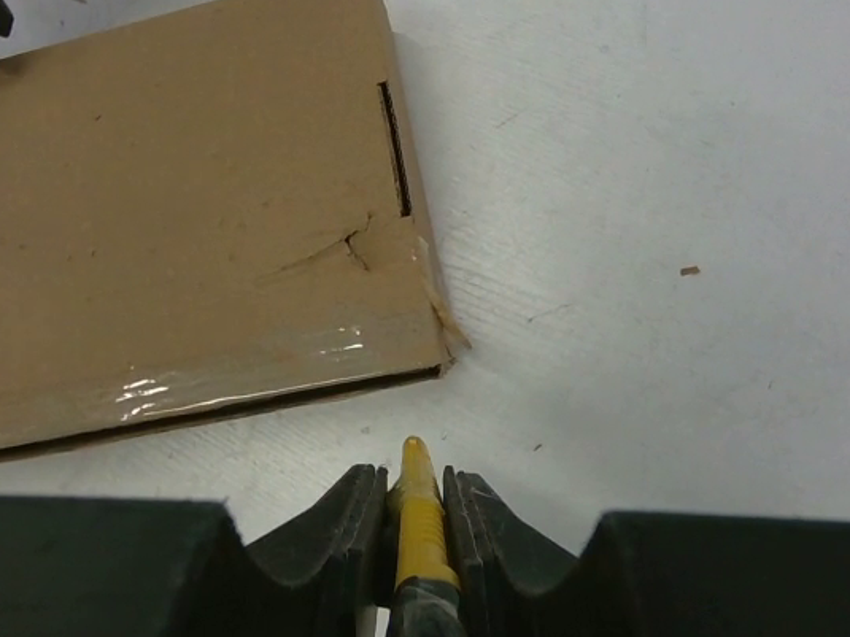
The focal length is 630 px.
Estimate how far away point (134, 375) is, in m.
0.251
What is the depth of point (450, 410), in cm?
29.2
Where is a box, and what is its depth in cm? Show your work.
Pixel: (169, 215)
Endpoints: (101, 34), (189, 418)
Size in pixels = sqrt((189 - 101)^2 + (418 - 34)^2) = 394 px
Physical size ≈ 17.2 cm
Depth = focal length * physical size / size in pixels = 630 * 17.2 / 394 = 27.5 cm
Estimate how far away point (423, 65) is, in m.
0.313
